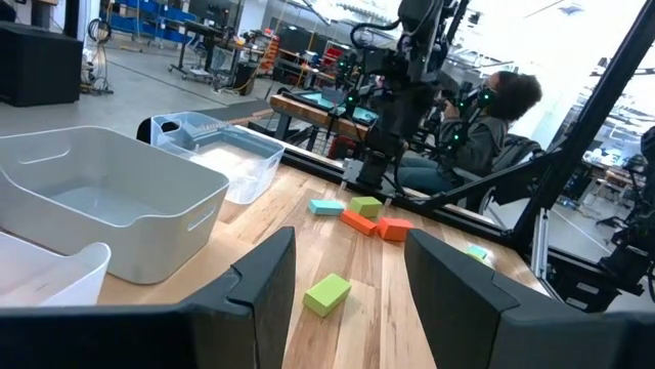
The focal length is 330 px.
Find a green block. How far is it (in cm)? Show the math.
Pixel: (323, 296)
Endpoints: (317, 283), (337, 304)
Apparent span = √((337 - 317)² + (304 - 283)²) = 29 px
Actual span ≈ 3.1 cm
Distance from the camera = focal length × actual span / apparent span = 330 × 3.1 / 29 = 35.3 cm
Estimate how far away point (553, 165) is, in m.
0.673
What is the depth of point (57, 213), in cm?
27.8
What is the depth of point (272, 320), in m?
0.077
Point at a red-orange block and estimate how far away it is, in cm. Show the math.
Pixel: (351, 218)
Endpoints: (341, 213), (373, 230)
Apparent span = √((373 - 341)² + (230 - 213)²) = 36 px
Actual span ≈ 6.5 cm
Distance from the camera = focal length × actual span / apparent span = 330 × 6.5 / 36 = 59.6 cm
